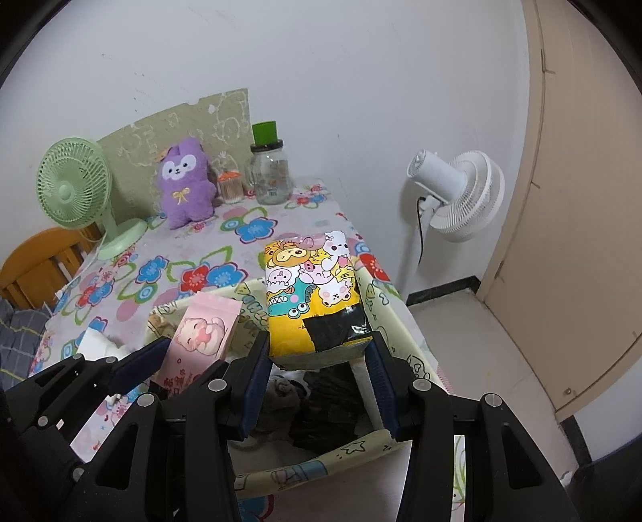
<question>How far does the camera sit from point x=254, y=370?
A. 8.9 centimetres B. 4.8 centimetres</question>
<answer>A</answer>
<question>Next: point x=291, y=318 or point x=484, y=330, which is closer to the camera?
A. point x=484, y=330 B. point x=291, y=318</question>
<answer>B</answer>
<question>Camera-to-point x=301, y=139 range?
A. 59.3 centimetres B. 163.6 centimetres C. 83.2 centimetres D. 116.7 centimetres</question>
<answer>A</answer>
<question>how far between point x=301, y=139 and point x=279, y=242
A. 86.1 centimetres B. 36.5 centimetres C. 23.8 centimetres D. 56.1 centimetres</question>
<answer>D</answer>
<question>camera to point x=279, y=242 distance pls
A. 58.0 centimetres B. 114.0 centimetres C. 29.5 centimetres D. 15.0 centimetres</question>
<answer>D</answer>
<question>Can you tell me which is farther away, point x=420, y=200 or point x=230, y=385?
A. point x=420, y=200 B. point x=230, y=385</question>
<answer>A</answer>
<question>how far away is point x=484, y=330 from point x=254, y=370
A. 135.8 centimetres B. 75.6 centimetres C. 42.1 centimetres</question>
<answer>A</answer>
